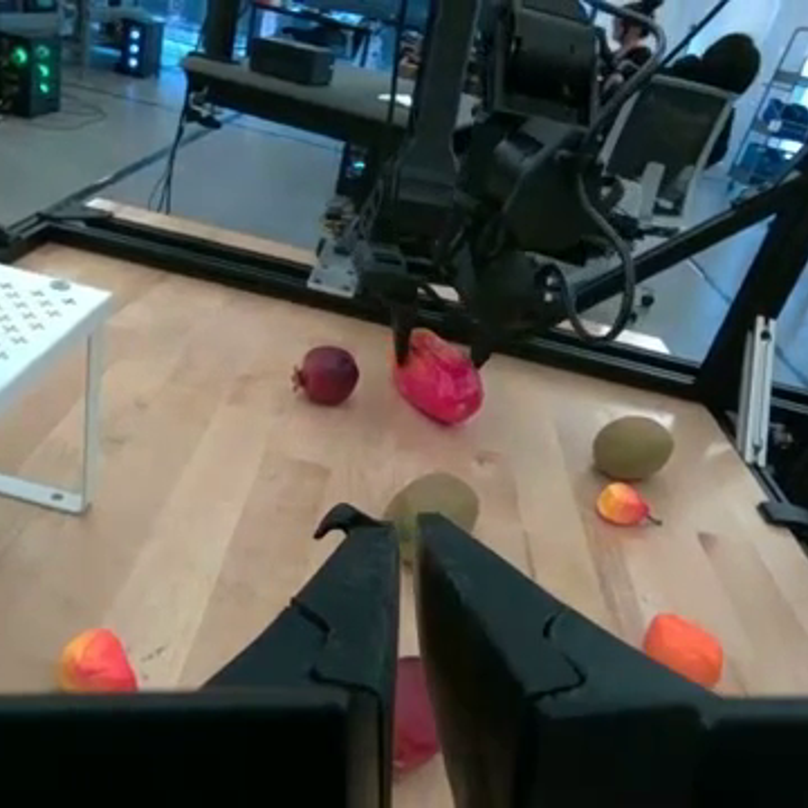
> How far off is the red fruit seen at x=324, y=378 from whoever took this picture in m?
around 0.582 meters
> Please work out how wide the red fruit seen at x=324, y=378 is. Answer in m.
around 0.047 meters
